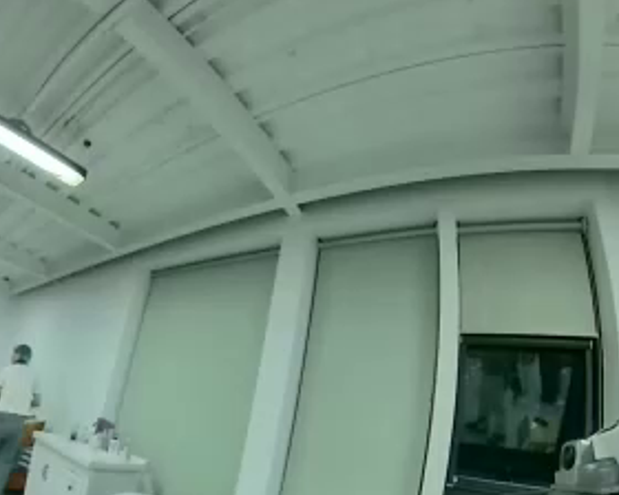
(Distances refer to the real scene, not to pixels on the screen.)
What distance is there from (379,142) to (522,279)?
1.096m

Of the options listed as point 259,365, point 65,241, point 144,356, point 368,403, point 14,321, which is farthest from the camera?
point 14,321

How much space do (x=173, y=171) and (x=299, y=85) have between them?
3.767ft

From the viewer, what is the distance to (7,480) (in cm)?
159.0

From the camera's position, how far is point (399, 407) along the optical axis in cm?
168.0

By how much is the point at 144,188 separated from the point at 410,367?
2360 mm

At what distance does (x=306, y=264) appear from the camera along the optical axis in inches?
89.91

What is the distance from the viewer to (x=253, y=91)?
6.223 ft

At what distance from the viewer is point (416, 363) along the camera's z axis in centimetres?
178.6

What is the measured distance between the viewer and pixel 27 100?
173.9 cm

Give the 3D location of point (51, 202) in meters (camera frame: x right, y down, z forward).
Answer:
(-2.204, -0.561, 2.517)

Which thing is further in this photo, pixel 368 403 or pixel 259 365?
pixel 259 365

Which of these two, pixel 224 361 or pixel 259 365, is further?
pixel 224 361

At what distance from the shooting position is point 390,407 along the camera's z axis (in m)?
1.695

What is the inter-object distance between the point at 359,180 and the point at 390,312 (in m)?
0.803

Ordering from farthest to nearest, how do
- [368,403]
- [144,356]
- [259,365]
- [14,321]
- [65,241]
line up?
[14,321] → [65,241] → [144,356] → [259,365] → [368,403]

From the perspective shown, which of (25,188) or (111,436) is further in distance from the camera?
(25,188)

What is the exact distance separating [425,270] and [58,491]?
288.1 cm

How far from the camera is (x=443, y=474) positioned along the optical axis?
50.12 inches

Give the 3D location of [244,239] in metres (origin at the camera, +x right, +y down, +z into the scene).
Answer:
(-0.491, -0.070, 2.609)

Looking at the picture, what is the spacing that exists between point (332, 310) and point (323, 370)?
0.394 metres

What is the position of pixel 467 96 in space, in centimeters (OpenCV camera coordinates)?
(80.6, -79.0, 175.5)

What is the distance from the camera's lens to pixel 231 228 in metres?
2.720
